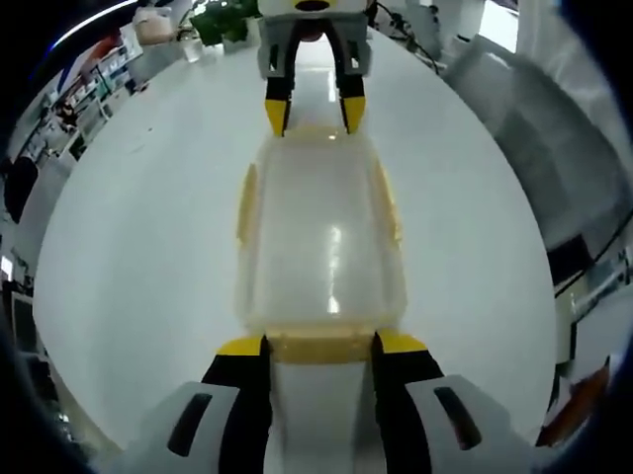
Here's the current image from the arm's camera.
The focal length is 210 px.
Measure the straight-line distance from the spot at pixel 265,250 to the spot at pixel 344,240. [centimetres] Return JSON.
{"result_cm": 6}
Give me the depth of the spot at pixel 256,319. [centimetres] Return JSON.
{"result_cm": 12}
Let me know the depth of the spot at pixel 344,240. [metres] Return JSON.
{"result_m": 0.15}
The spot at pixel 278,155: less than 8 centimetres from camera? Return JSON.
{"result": false}
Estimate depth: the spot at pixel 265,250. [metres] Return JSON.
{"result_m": 0.14}
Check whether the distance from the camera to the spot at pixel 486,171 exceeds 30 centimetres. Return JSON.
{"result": false}
